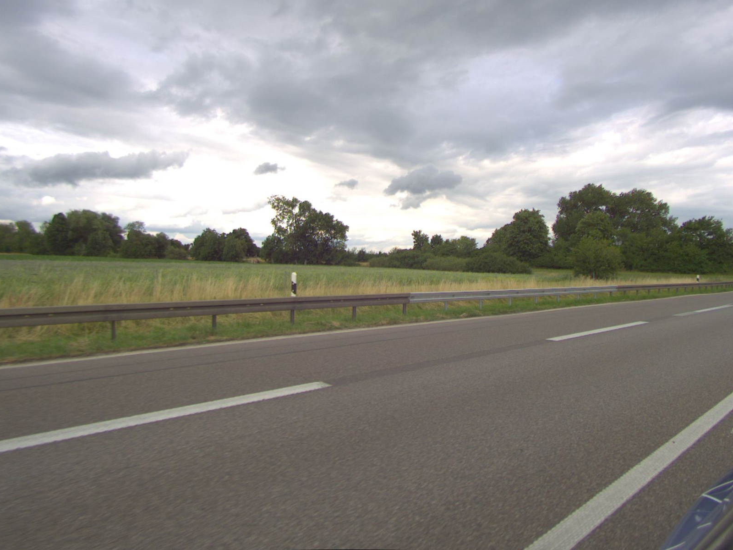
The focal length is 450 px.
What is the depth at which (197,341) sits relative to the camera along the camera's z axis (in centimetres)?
866

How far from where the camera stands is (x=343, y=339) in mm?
9352

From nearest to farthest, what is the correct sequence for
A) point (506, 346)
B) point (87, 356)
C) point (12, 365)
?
1. point (12, 365)
2. point (87, 356)
3. point (506, 346)

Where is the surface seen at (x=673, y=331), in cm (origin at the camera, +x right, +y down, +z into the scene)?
(758, 135, 1154)

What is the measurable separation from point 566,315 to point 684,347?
238 inches

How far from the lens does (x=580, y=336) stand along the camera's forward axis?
34.2ft

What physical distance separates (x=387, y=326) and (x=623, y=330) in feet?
19.1

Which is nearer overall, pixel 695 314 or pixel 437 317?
pixel 437 317

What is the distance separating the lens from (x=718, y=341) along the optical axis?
9952 millimetres

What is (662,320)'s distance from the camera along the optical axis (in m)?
14.1

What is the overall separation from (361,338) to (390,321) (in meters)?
2.62

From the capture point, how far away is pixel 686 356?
808 centimetres

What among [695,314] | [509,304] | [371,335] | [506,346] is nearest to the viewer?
[506,346]

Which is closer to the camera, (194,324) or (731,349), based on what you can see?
(731,349)

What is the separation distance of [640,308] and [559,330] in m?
9.00

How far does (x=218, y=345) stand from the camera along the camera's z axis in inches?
330

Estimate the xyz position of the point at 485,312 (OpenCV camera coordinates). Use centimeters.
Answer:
(394, 119, 1525)

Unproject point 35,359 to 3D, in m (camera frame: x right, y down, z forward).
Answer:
(-5.16, 1.27, 6.94)

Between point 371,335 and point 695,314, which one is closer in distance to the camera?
point 371,335

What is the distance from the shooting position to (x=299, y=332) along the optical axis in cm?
1013

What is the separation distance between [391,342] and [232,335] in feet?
10.7

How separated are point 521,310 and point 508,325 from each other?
449 centimetres

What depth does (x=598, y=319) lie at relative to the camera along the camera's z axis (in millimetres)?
14034
